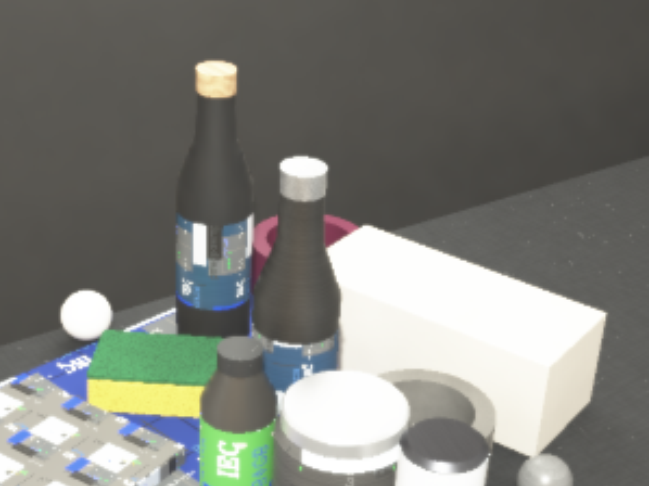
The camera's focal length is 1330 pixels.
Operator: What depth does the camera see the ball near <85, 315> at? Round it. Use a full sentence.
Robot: The ball near <85, 315> lies at roughly 107 centimeters from the camera.
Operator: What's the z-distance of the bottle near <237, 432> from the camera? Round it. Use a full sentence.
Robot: The estimated depth of the bottle near <237, 432> from the camera is 87 centimeters.
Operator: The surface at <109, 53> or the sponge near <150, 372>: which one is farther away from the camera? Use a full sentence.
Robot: Of the surface at <109, 53> and the sponge near <150, 372>, the more remote from the camera is the surface at <109, 53>.
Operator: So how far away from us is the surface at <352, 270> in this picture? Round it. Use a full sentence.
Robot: The camera sees the surface at <352, 270> at a depth of 105 centimeters.
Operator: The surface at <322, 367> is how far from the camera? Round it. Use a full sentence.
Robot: The camera sees the surface at <322, 367> at a depth of 90 centimeters.
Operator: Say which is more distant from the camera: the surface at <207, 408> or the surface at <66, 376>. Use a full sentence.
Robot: Comparing the surface at <207, 408> with the surface at <66, 376>, the object at greater depth is the surface at <66, 376>.
